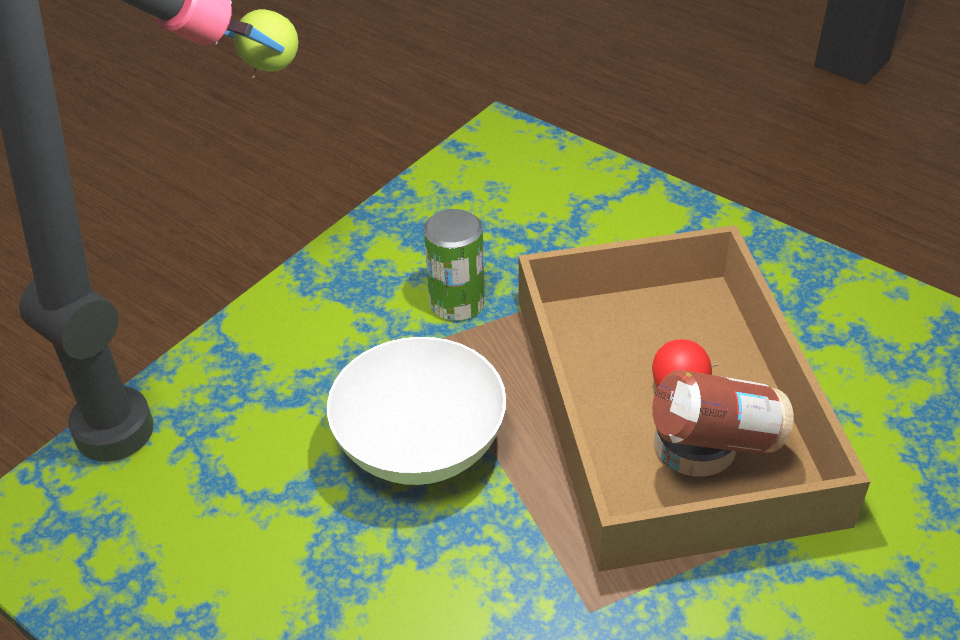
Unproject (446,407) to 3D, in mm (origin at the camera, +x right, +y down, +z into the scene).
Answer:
(-36, 95, 1255)

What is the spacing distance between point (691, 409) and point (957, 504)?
31.0cm

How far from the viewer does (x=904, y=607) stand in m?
1.08

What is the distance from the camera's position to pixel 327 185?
2.72 m

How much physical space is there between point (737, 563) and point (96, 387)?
2.163ft

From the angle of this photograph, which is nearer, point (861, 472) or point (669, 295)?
point (861, 472)

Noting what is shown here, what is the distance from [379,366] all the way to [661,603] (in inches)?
15.29

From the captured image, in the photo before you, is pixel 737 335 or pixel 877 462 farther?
pixel 737 335

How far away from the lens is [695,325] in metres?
1.34

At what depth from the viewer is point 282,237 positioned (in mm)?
2589

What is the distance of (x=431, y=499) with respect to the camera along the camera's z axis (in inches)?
46.41

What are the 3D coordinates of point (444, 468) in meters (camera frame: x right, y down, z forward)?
(-0.034, 0.144, 1.122)

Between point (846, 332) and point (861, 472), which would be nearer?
point (861, 472)

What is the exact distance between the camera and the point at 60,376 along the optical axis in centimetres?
230.6

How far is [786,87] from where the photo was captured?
116.34 inches

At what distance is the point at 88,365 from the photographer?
1.14 meters

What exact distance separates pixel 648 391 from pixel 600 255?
173mm
